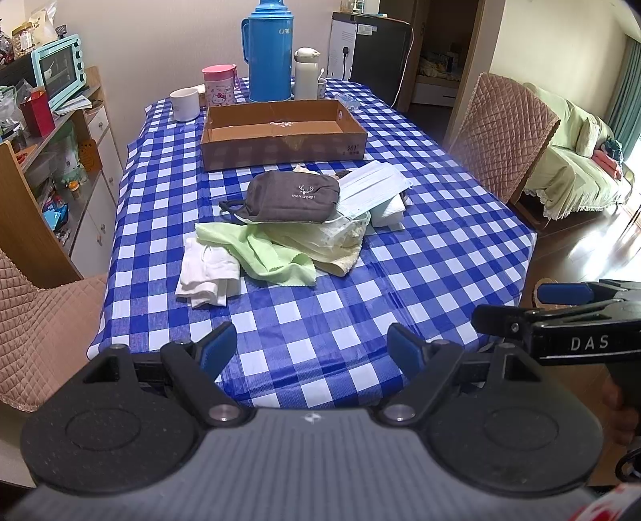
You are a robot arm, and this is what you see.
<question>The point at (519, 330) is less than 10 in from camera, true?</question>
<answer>Yes.</answer>
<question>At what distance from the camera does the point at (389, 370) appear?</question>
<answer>It's 317 mm away.</answer>
